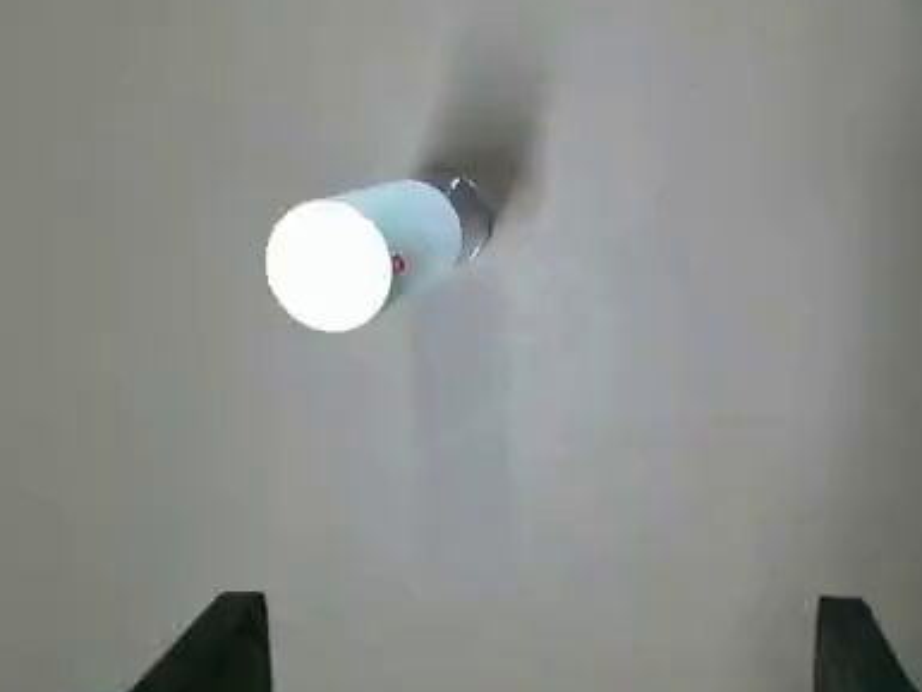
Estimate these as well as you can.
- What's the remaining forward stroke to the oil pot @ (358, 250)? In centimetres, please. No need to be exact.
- The oil pot @ (358, 250): 26 cm.
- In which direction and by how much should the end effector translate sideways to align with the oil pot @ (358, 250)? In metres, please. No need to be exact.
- Something like 0.10 m to the left.
